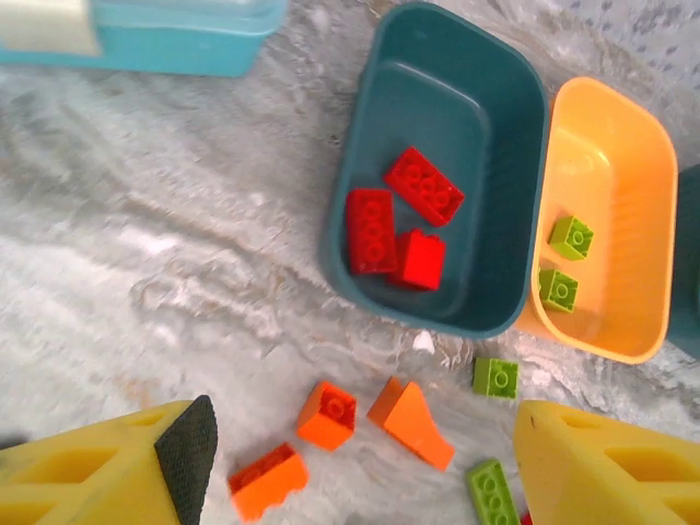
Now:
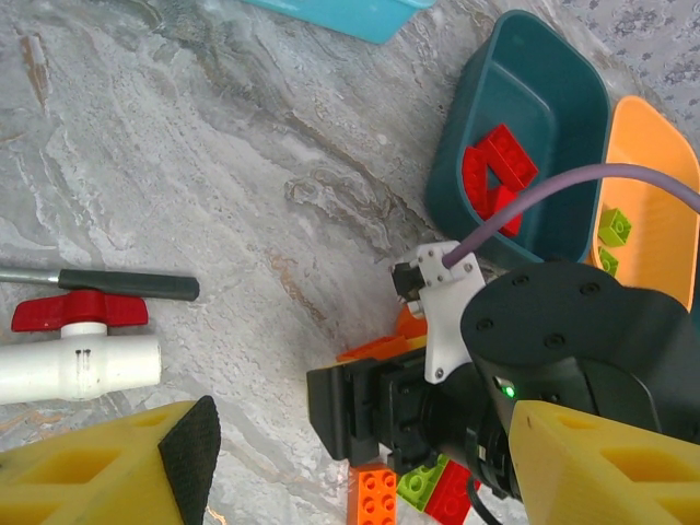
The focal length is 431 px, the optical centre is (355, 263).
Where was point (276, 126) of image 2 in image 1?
[109, 218]
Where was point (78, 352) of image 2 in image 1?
out of view
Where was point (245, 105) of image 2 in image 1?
[63, 202]
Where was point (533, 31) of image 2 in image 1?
[435, 22]
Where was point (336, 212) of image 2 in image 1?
[204, 307]
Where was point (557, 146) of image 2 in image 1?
[492, 151]
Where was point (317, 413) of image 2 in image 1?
out of view
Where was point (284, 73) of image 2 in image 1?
[113, 146]
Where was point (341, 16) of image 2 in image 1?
[170, 60]
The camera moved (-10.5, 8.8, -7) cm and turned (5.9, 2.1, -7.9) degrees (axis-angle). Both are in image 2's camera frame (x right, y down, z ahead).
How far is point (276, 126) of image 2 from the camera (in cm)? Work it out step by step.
Same point in image 1: (109, 218)
Lens distortion: small
Corrected for the turn = (109, 218) rotated by (-5.9, -2.1, 7.9) degrees = (96, 227)
Shift in x = 96 - 276 = -180 px
Pixels from centre = 96 - 355 = -259 px
Depth = (focal length * move right - pixels from centre * move ahead) / shift = (431 * (-10.5) - (-259) * (-7)) / (-180) = (-4525.5 - 1813) / (-180) = -6338.5 / (-180) = 35.2 cm
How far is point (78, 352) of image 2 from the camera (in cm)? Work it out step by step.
Same point in image 1: out of view, so can't triangulate
Estimated depth ~ 23.7 cm
